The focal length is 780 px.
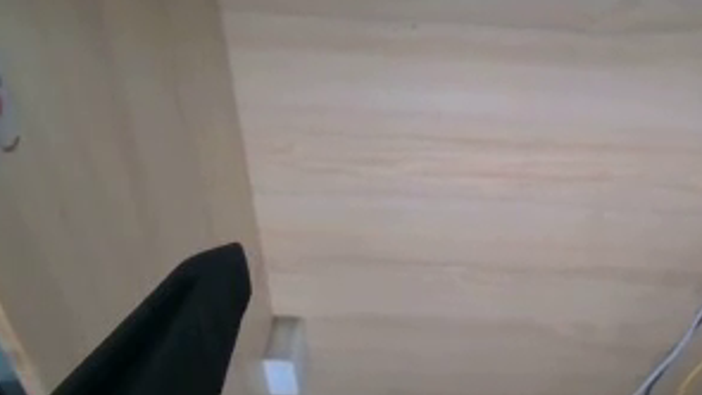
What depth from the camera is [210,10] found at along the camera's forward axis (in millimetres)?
824

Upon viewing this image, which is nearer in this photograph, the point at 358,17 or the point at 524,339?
the point at 358,17

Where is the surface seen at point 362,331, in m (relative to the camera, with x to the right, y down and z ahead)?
(0.020, 0.192, 1.124)

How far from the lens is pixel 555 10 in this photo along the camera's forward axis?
81.4 centimetres

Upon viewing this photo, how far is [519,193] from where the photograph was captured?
3.138 feet

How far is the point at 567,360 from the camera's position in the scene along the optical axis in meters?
1.128

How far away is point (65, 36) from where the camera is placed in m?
0.531

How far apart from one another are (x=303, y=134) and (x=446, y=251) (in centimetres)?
23.8

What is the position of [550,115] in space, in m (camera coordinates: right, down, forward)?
(0.226, -0.091, 0.885)

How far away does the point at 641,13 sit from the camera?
805mm

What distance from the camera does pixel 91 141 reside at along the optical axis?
56.4 cm

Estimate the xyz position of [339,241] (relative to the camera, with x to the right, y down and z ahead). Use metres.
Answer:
(-0.010, 0.058, 1.022)

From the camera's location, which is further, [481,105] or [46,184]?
[481,105]

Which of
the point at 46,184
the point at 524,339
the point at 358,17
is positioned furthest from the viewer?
the point at 524,339

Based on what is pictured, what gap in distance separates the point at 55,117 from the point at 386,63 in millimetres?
420

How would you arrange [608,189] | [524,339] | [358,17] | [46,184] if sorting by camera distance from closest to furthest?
[46,184] → [358,17] → [608,189] → [524,339]

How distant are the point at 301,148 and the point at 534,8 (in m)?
0.304

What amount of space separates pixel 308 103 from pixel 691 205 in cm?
47.5

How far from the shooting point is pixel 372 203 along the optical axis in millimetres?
983

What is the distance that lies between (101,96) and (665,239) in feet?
2.292

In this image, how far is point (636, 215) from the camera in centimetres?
95.6

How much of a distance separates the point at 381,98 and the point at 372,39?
0.069 m

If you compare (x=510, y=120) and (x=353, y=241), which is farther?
(x=353, y=241)
